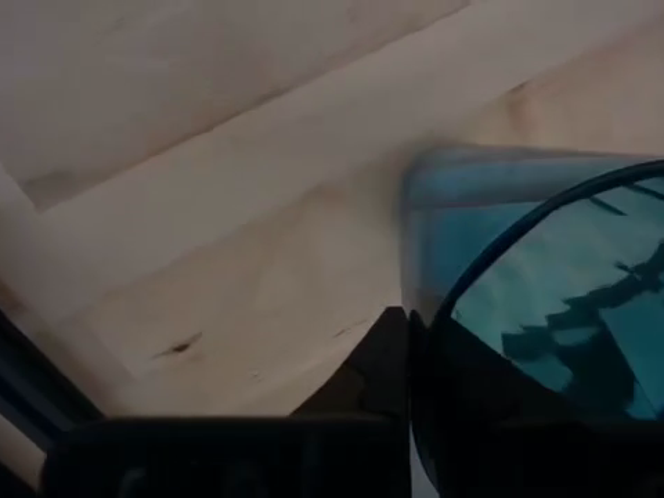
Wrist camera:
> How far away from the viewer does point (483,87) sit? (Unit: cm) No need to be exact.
The distance from the camera to point (483,87) is 23 cm.
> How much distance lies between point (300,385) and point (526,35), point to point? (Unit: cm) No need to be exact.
Measured point to point, point (300,385) and point (526,35) are 23 cm apart.
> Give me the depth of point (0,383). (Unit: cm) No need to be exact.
The estimated depth of point (0,383) from the camera is 22 cm.
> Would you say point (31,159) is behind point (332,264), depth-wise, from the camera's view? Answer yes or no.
no
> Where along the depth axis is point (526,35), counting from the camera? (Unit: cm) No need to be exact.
The camera depth at point (526,35) is 22 cm.
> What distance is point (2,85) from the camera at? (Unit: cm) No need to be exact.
Relative to the camera, point (2,85) sits at a depth of 19 cm.
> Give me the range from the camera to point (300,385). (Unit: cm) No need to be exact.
Measured from the camera, point (300,385) is 27 cm away.
